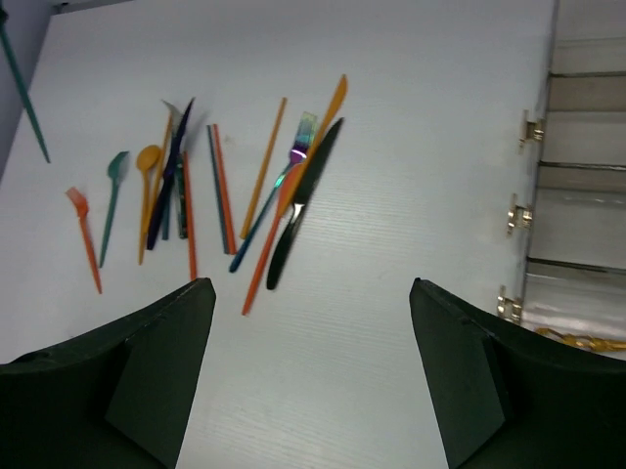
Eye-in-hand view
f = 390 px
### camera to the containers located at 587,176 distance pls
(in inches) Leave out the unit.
13

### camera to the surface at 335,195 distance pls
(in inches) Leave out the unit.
17

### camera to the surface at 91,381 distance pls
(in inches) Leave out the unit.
3

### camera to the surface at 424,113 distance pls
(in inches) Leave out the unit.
16

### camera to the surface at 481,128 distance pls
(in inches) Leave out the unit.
15

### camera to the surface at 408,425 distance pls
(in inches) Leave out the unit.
14

